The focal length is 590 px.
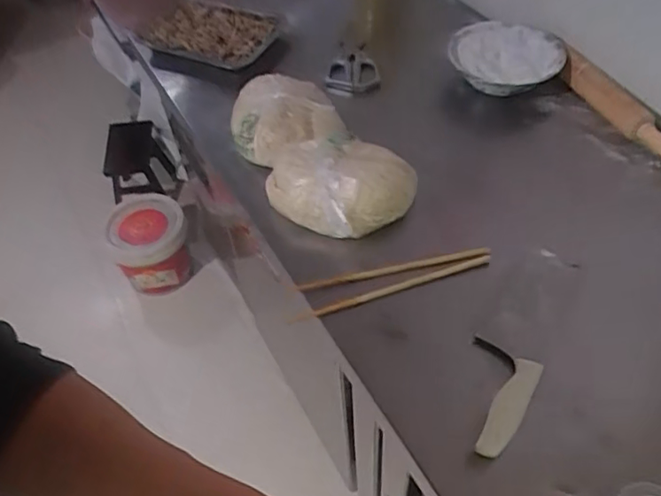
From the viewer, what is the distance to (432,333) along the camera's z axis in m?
0.670

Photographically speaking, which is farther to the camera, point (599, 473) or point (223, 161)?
point (223, 161)

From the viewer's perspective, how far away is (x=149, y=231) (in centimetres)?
153.0

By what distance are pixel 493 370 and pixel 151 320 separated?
126.3 cm

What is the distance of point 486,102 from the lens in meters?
0.925

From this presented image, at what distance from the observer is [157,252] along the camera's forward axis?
4.851ft

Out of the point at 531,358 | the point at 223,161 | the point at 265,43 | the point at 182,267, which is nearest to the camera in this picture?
the point at 531,358

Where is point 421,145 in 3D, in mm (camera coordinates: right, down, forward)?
(149, -168, 968)

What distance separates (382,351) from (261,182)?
30.6 centimetres

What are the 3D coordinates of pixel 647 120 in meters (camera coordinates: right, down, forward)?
(0.484, -0.196, 0.900)

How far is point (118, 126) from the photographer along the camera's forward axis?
1837 millimetres

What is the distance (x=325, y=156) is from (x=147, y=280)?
98.4 cm

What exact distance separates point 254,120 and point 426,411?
17.62 inches

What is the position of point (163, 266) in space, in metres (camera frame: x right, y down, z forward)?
(-0.428, 0.047, 1.506)

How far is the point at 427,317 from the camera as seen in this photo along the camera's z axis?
685 millimetres

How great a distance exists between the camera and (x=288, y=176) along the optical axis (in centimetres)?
75.2

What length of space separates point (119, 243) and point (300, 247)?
2.929ft

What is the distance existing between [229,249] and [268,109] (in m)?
0.591

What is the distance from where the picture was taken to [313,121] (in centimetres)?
80.6

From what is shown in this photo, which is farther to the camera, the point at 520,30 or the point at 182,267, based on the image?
the point at 182,267

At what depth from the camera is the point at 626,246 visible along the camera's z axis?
0.777 m

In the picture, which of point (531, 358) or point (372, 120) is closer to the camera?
point (531, 358)

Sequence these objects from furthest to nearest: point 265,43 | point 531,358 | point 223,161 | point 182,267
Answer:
point 182,267 → point 265,43 → point 223,161 → point 531,358
